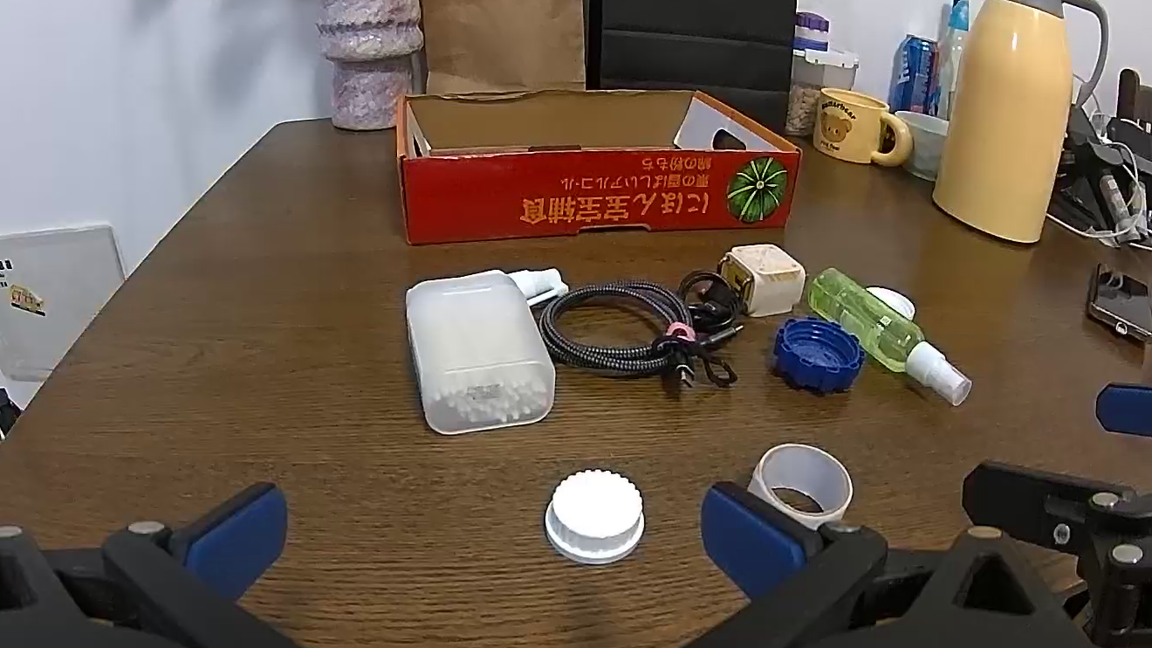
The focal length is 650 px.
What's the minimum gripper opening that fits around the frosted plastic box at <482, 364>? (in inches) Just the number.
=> 2.5
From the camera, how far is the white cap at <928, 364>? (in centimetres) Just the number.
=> 32.0
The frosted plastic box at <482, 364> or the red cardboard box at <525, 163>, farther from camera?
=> red cardboard box
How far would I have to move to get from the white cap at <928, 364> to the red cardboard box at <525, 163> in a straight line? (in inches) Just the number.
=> 12.1
